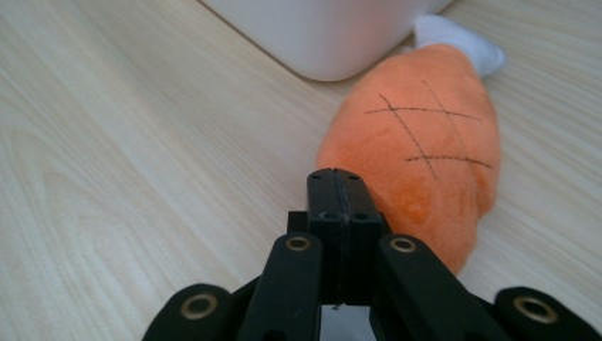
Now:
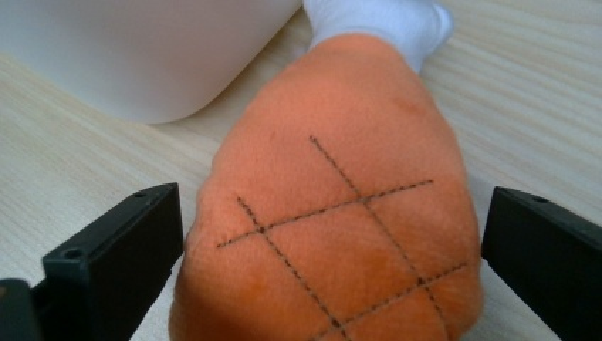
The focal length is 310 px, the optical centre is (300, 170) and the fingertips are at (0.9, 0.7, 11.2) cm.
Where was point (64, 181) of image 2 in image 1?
[252, 109]
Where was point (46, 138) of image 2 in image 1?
[241, 83]
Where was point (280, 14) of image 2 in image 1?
[400, 33]
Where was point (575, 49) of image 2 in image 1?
out of view
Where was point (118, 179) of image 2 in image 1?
[287, 113]
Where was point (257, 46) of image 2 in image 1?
[386, 48]
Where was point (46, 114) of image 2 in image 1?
[241, 70]
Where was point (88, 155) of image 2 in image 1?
[268, 96]
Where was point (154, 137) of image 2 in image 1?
[310, 91]
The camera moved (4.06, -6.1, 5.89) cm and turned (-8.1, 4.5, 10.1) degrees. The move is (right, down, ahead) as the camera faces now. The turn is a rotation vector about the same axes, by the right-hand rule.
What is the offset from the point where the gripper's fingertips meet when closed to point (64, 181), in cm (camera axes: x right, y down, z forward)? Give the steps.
Same point in image 1: (252, 109)
Lens distortion: small
With the camera's turn undone = (252, 109) rotated by (8.1, -4.5, -10.1) degrees = (210, 73)
Disparity in x = 210 - 64 = 146 px
Pixels from centre = 210 - 300 = -90 px
Depth = (focal length * move right - pixels from centre * move ahead) / disparity = (310 * 4.06 - (-90) * 5.89) / 146 = (1258.6 - (-530.1)) / 146 = 1788.7 / 146 = 12.3 cm
Right of the camera = (x - centre x) * depth / focal length = (64 - 300) * 12.3 / 310 = -9.4 cm
Down from the camera = (y - centre y) * depth / focal length = (181 - 170) * 12.3 / 310 = 0.4 cm
Offset = (right, down, depth) - fingertips = (-9.4, 0.4, 12.3) - (0.9, 0.7, 11.2) = (-10.3, -0.3, 1.1) cm
Is that point where the fingertips would close? no
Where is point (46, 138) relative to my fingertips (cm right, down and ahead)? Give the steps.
Same point in image 1: (241, 83)
Lens distortion: small
With the camera's turn undone = (241, 83) rotated by (8.1, -4.5, -10.1) degrees = (192, 46)
Disparity in x = 192 - 46 = 146 px
Pixels from centre = 192 - 300 = -108 px
Depth = (focal length * move right - pixels from centre * move ahead) / disparity = (310 * 4.06 - (-108) * 5.89) / 146 = (1258.6 - (-636.12)) / 146 = 1894.72 / 146 = 13.0 cm
Right of the camera: about -10.8 cm
Down from the camera: about -1.3 cm
Offset = (right, down, depth) - fingertips = (-10.8, -1.3, 13.0) - (0.9, 0.7, 11.2) = (-11.7, -2.0, 1.8) cm
Is that point where the fingertips would close? no
